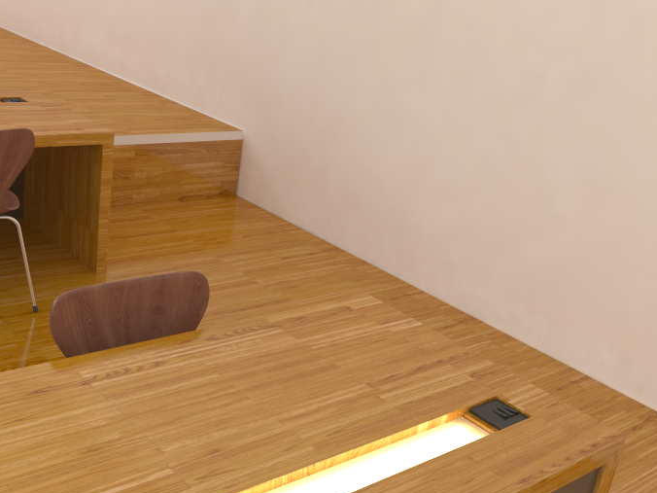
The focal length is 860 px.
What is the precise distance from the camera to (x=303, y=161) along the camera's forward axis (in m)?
4.51

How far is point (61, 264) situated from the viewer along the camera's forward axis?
363 centimetres

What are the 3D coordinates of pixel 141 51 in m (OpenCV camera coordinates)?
(-1.20, -1.25, 5.55)

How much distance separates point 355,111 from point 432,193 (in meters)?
0.61

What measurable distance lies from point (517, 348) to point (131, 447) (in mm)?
2381

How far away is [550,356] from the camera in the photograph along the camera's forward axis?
3522 mm

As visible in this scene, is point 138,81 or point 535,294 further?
point 138,81

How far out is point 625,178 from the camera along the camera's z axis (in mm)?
3198

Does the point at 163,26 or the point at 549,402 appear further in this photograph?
the point at 163,26

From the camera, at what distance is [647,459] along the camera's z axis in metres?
2.85

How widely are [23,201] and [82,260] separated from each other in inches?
23.6

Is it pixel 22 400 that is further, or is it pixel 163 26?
pixel 163 26

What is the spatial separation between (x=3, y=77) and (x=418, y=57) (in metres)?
2.75

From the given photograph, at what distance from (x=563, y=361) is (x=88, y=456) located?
97.9 inches

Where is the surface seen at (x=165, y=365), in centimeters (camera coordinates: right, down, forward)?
(-33, 24, 171)

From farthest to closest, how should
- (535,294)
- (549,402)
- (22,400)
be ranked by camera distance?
1. (535,294)
2. (549,402)
3. (22,400)

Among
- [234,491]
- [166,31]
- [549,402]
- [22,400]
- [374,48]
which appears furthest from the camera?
[166,31]

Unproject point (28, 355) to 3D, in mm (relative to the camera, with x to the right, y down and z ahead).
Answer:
(-1012, 367, 2873)

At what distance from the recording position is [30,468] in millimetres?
1334

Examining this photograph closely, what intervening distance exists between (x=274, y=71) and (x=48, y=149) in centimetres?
134

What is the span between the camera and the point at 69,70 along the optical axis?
18.9 ft

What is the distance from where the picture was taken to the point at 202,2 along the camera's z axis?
5.00 m

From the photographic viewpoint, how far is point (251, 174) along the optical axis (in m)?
4.86
